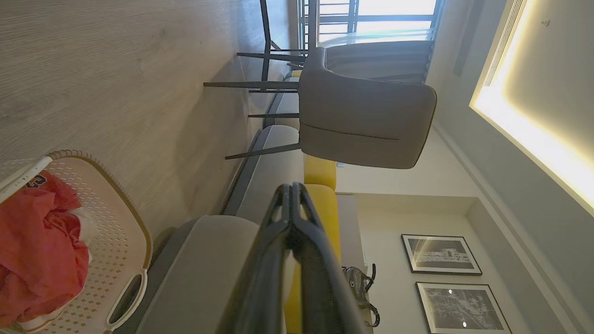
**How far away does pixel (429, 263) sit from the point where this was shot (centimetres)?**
230.3

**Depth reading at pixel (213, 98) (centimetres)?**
108.0

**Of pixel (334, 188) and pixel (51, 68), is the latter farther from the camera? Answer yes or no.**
no

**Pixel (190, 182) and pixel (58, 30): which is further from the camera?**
pixel (190, 182)

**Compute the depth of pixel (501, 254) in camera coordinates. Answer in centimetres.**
216.5

